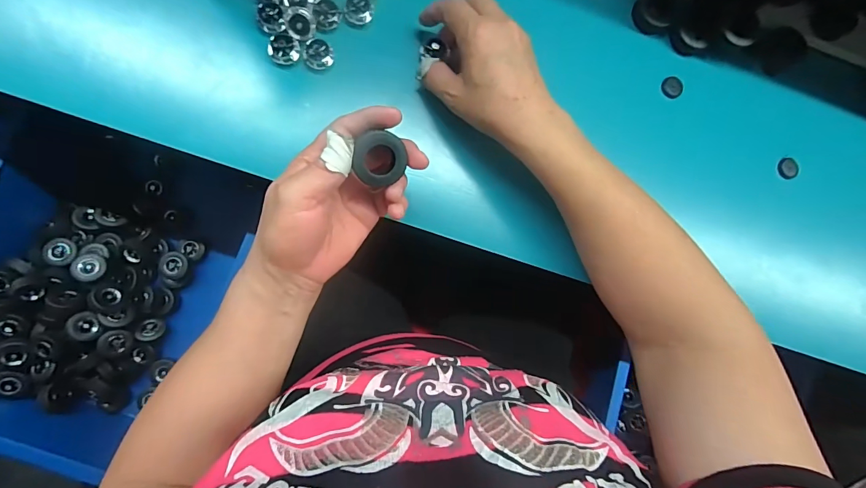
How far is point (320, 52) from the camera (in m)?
0.34
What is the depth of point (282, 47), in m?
0.33
